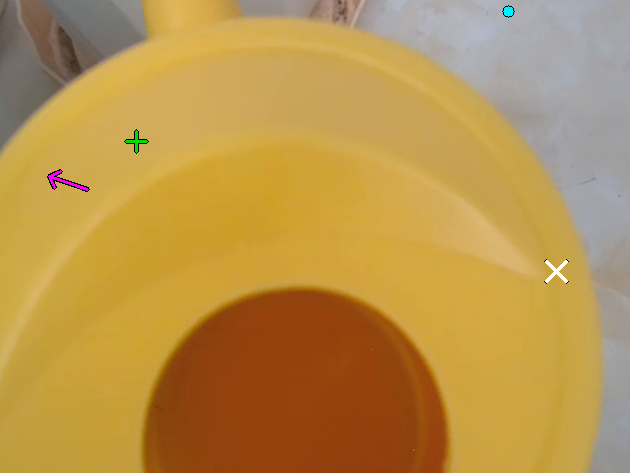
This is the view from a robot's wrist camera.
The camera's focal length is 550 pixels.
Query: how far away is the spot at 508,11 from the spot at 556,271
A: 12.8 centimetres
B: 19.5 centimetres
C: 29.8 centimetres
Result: B
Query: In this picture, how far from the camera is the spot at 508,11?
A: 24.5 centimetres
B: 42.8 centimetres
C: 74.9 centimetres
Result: A
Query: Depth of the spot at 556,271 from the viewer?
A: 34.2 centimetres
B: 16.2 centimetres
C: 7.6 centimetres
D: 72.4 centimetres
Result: C
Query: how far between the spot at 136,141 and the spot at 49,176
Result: 1.3 centimetres
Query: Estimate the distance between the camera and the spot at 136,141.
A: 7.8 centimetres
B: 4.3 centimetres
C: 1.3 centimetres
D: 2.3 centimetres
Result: A
